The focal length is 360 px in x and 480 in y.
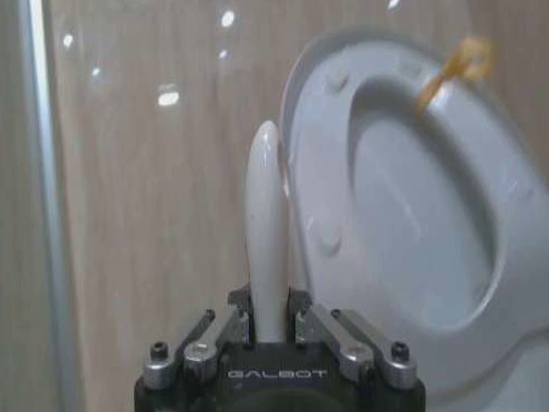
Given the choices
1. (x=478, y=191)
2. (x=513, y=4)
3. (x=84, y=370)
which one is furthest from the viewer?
(x=513, y=4)

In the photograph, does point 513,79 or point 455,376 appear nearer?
point 455,376

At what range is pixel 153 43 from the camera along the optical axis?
32.18 inches

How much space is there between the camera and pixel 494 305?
46.1 centimetres

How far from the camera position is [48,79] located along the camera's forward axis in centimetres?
72.7

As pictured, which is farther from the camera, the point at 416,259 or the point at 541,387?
the point at 416,259

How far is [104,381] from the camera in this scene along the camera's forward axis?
2.207 ft

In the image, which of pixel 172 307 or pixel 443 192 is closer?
pixel 443 192

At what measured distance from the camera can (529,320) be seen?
1.531 feet

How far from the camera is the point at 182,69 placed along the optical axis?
82.2 centimetres

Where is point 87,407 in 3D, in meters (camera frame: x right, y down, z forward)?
(-0.352, 0.283, 0.660)

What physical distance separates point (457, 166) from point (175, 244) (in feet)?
1.768

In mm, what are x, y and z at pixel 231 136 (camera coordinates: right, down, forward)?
(-101, -119, 817)

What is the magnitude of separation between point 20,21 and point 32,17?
33mm

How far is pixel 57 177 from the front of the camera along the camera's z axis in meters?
0.704

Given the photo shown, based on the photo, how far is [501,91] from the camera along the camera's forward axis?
942 mm

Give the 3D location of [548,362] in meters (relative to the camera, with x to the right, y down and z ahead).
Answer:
(0.340, 0.146, 0.469)

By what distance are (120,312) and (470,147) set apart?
0.662m

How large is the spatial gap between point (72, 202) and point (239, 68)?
1.425 feet

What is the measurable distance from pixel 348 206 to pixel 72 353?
55.9cm

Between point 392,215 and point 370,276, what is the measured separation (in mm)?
146

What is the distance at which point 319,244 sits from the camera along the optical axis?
456 mm

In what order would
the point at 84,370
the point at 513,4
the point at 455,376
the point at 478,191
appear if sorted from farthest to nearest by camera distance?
the point at 513,4
the point at 84,370
the point at 478,191
the point at 455,376
